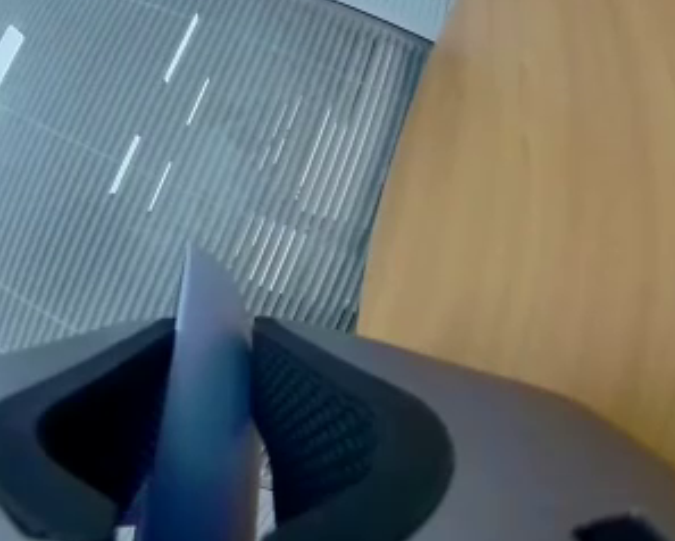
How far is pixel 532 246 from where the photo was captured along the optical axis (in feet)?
1.010

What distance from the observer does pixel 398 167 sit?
25.92 inches

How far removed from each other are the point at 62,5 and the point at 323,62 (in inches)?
26.28

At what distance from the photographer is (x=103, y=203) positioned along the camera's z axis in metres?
0.587

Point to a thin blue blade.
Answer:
[203, 492]

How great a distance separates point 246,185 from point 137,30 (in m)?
0.442

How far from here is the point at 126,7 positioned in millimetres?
512

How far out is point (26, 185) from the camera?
0.529m

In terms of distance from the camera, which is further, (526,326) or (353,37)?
(353,37)

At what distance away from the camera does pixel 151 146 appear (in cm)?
59.4

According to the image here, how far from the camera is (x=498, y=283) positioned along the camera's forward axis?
1.111ft

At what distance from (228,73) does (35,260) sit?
60.3cm

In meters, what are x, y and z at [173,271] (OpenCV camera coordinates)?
(-0.324, 0.016, 0.654)

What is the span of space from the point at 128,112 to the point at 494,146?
0.667 meters

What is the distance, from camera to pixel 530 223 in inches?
12.45

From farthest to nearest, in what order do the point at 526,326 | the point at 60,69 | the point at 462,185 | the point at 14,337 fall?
the point at 14,337 > the point at 60,69 > the point at 462,185 > the point at 526,326

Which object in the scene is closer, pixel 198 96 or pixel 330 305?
pixel 198 96

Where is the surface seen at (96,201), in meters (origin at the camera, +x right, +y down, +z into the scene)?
(-0.489, -0.118, 0.583)
